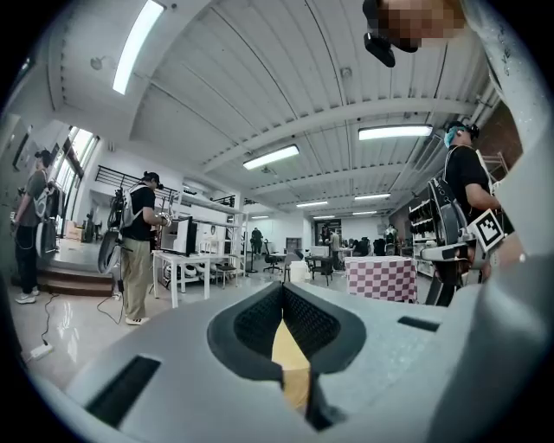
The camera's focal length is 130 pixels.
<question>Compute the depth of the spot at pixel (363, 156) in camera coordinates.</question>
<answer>2452 mm</answer>
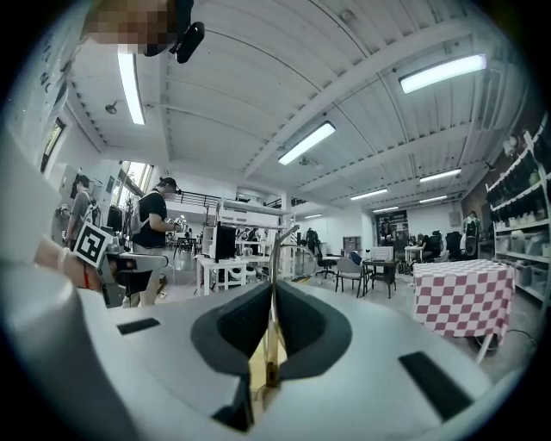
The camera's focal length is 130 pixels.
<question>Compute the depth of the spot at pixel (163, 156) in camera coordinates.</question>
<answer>2201 mm</answer>
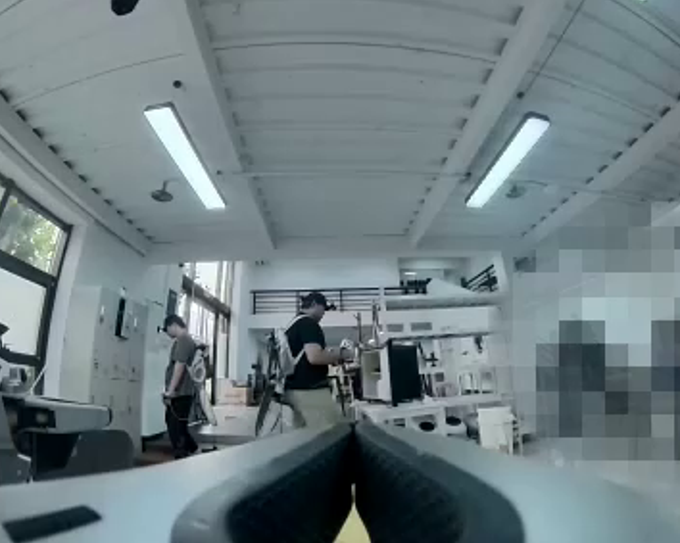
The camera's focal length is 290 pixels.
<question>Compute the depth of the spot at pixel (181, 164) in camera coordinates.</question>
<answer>1959 mm</answer>
